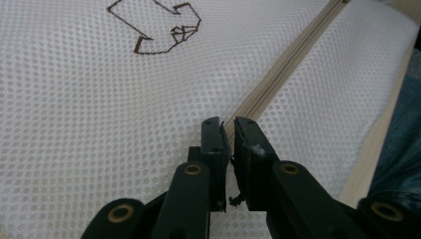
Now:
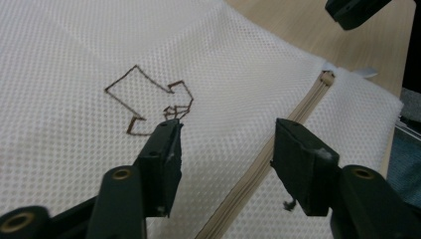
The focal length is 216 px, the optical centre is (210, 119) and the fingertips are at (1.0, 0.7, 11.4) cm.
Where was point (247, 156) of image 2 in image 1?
[254, 80]
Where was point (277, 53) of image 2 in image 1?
out of view
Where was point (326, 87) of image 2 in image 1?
[342, 4]
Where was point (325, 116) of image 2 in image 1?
[336, 37]
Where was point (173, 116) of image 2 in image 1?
[181, 35]
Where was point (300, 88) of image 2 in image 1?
[312, 5]
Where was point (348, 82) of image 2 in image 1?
[364, 2]
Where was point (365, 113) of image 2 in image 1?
[380, 34]
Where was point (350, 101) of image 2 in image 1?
[364, 20]
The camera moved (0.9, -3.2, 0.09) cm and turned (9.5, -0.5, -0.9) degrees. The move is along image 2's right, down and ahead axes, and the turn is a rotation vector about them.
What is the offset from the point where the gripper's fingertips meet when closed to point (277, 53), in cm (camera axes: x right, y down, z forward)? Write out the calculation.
In image 1: out of view, so can't triangulate
Estimated depth ≈ 22.0 cm
Right of the camera = (x − centre x) × depth / focal length = (277 − 210) × 22.0 / 216 = 6.8 cm
Down from the camera = (y − centre y) × depth / focal length = (53 − 119) × 22.0 / 216 = -6.7 cm
Offset = (right, down, depth) − fingertips = (6.8, -6.7, 22.0) − (1.0, 0.7, 11.4) = (5.8, -7.4, 10.6) cm
Would the fingertips close on that exact spot? no
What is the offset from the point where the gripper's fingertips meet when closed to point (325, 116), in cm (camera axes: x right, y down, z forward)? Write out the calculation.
In image 1: (336, 37)
Lens distortion: small
Corrected for the turn = (336, 37) rotated by (-9.5, 0.5, 0.9) degrees = (334, 77)
Disparity in y = 77 − 116 = -39 px
Pixels from centre = 77 − 119 = -42 px
Depth = (focal length × move down − pixels from centre × move ahead) / disparity = (216 × (-3.2) − (-42) × 0.09) / (-39) = (-691.2 − (-3.78)) / (-39) = -687.42 / (-39) = 17.6 cm
Right of the camera = (x − centre x) × depth / focal length = (325 − 210) × 17.6 / 216 = 9.4 cm
Down from the camera = (y − centre y) × depth / focal length = (116 − 119) × 17.6 / 216 = -0.2 cm
Offset = (right, down, depth) − fingertips = (9.4, -0.2, 17.6) − (1.0, 0.7, 11.4) = (8.4, -0.9, 6.2) cm
Would the fingertips close on that exact spot? no
